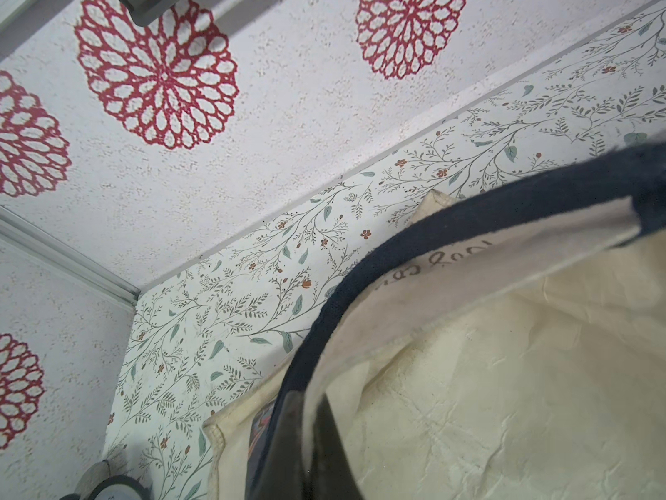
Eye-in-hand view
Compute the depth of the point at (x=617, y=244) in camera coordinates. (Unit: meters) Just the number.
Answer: 0.079
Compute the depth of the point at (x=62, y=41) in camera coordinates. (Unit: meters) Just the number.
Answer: 0.319
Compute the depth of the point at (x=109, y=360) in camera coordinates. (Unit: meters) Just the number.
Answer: 0.536
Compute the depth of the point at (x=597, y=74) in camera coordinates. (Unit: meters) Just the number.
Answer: 0.436
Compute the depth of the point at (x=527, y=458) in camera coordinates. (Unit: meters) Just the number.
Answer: 0.250
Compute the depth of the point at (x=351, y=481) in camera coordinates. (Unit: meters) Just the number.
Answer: 0.061
